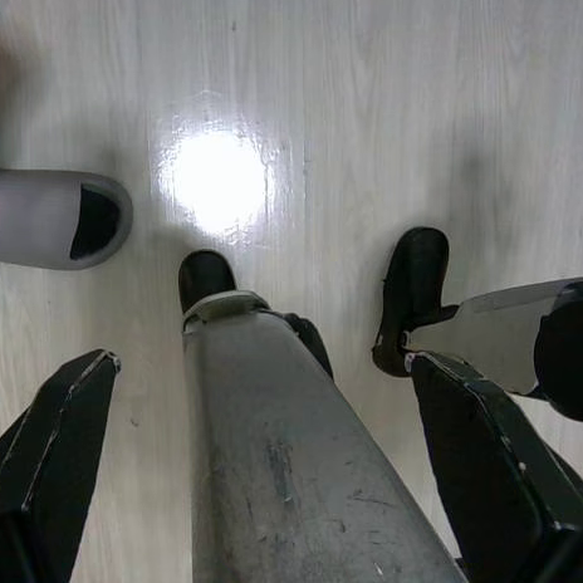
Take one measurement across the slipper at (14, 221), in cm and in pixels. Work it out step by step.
Actual size ≈ 9.8 cm
Endpoints: (12, 262), (17, 171)
Size in the image = sqrt((17 - 12)^2 + (262 - 171)^2) = 91 px
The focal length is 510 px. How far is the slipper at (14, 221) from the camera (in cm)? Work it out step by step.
Depth = focal length * actual size / size in the image = 510 * 9.8 / 91 = 54.9 cm
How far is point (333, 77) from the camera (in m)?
0.58
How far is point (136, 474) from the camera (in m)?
0.67
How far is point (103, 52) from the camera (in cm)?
55.3
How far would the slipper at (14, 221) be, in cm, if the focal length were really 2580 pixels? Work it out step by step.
Depth = focal length * actual size / size in the image = 2580 * 9.8 / 91 = 277.8 cm
